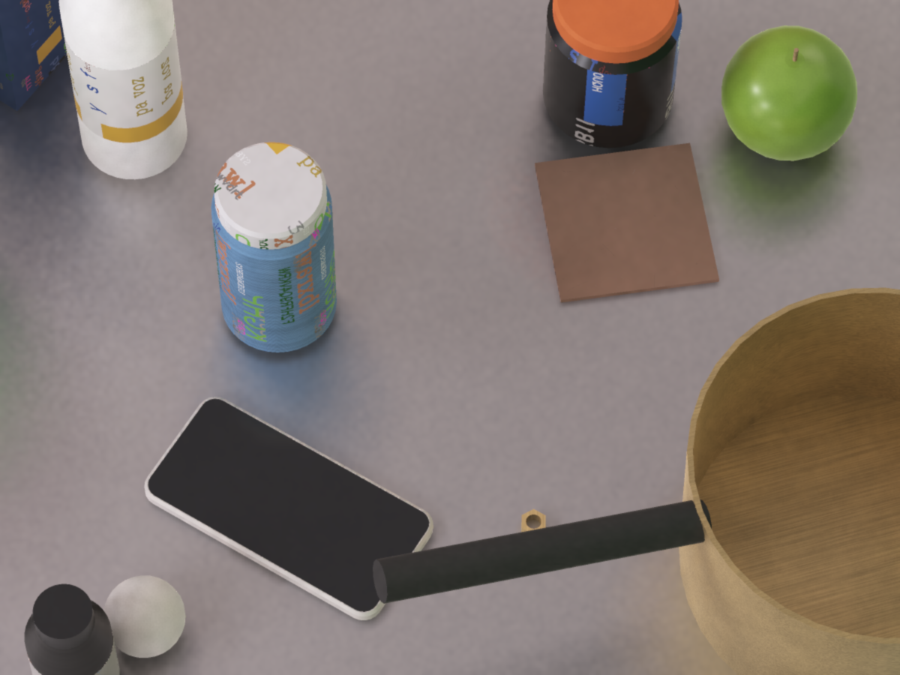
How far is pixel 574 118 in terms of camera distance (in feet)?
6.528

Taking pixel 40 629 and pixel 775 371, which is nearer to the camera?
pixel 40 629

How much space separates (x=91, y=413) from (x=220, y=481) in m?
0.085

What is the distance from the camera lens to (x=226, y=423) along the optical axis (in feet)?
6.303

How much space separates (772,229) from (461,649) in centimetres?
30.9

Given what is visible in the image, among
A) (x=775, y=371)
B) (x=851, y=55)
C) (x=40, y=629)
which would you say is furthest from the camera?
(x=851, y=55)

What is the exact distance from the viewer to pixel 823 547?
189.3cm

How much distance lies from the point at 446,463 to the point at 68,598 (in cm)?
24.5

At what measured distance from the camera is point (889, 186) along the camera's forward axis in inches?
78.83

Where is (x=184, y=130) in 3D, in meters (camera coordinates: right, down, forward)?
(-0.150, -0.117, 2.001)

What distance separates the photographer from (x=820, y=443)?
6.305ft

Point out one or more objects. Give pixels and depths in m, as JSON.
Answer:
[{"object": "jar", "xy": [274, 247], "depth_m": 1.846}, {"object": "tile", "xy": [625, 223], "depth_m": 1.987}]

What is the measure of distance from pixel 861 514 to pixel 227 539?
339 millimetres

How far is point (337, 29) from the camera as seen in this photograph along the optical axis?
2049 millimetres

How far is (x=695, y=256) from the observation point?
1.977m

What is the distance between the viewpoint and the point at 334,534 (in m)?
1.890

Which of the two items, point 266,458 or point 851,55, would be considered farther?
point 851,55

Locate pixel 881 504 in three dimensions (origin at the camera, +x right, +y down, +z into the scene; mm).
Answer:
(231, 89, 1905)
